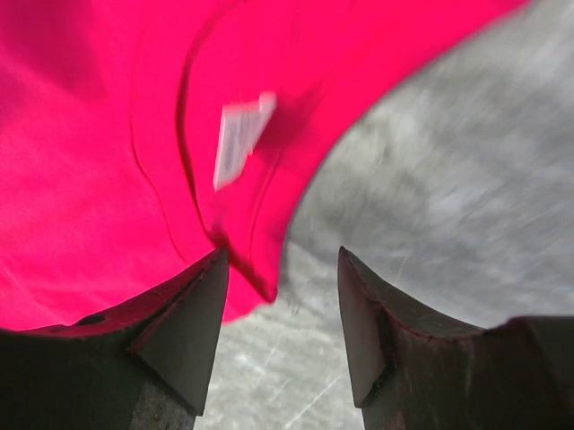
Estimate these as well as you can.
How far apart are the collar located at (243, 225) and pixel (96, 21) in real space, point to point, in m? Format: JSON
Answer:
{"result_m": 0.103}
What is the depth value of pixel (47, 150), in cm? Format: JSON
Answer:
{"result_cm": 17.6}
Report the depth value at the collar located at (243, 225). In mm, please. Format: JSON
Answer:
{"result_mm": 171}
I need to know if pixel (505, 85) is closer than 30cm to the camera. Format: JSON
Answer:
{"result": true}
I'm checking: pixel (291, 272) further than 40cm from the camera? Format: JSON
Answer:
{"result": false}
